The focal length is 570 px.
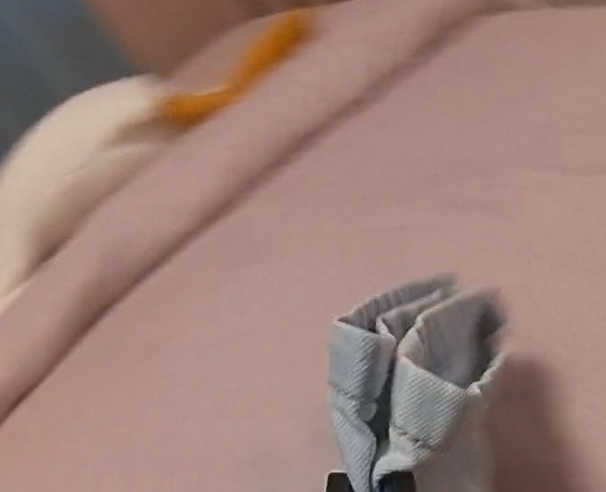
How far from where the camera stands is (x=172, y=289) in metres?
0.605

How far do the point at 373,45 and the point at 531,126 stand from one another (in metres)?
0.358

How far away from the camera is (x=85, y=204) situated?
0.824 meters

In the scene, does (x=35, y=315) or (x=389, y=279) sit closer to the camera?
(x=389, y=279)

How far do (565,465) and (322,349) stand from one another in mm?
188

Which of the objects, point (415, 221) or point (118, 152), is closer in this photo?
point (415, 221)

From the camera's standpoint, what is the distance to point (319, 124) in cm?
71.0

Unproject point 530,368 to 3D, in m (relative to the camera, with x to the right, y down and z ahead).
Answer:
(0.110, 0.057, 0.256)

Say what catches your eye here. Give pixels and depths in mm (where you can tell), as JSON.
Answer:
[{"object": "pink duvet", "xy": [106, 259], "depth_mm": 677}, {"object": "pant legs", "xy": [416, 374]}]

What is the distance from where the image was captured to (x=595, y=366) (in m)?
0.233

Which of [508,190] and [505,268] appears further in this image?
[508,190]

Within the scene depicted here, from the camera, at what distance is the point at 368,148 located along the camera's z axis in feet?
1.899

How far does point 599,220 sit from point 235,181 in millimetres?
469

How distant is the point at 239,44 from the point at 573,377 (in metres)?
1.064

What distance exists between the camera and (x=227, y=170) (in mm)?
693

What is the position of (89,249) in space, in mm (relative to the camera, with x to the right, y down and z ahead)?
(-272, -3, 694)

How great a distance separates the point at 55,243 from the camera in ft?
2.681

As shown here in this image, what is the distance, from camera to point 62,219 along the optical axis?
32.08 inches
